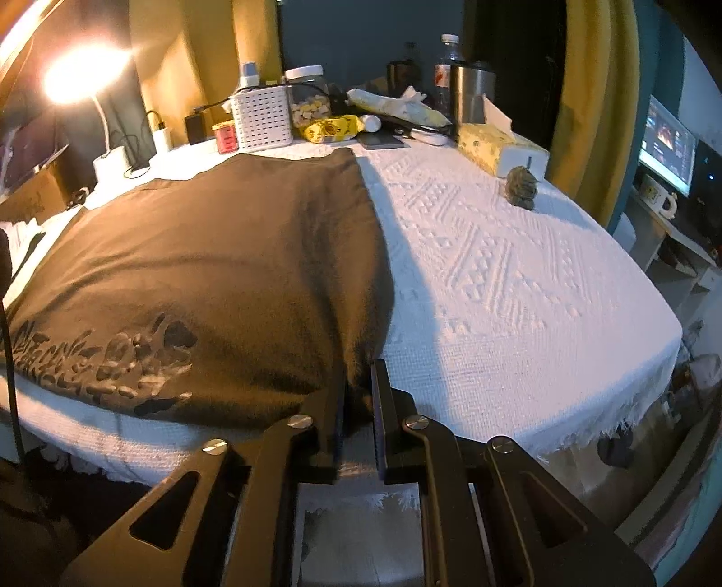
(1) Which one is less deep in the scene, the tissue box near (497, 149) or the white basket near (262, 118)?
Solution: The tissue box.
(2) Which one is less deep in the scene, pixel (284, 323) or pixel (280, 226)?
Solution: Pixel (284, 323).
(3) Which one is less deep in the scene, pixel (497, 356) or pixel (192, 423)?
Solution: Pixel (192, 423).
